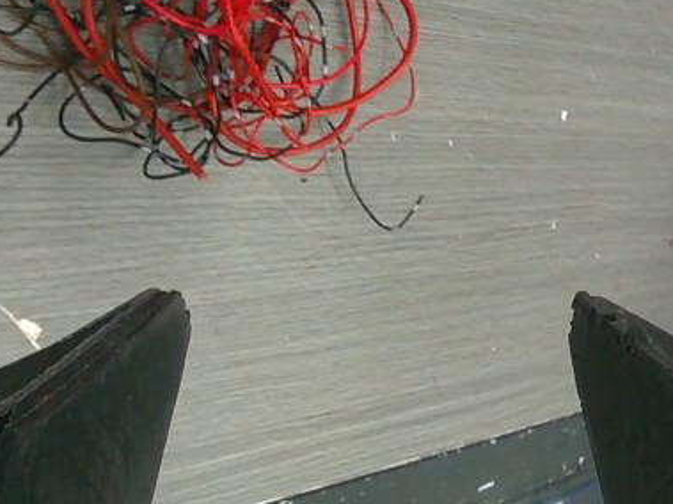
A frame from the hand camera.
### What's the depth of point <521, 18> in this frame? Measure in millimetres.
335

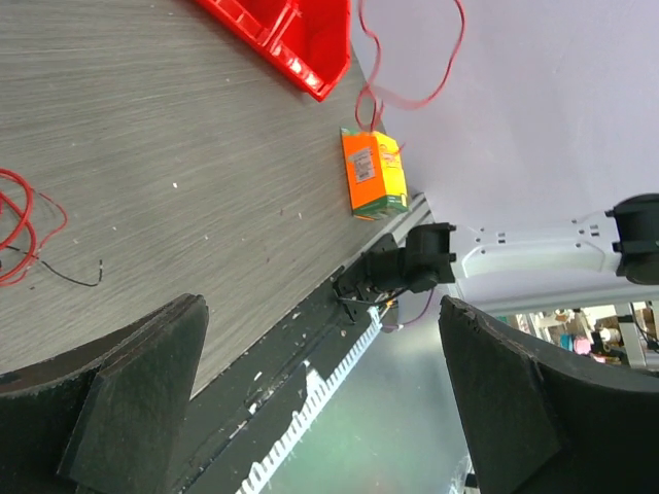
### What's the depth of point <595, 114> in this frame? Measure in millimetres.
677

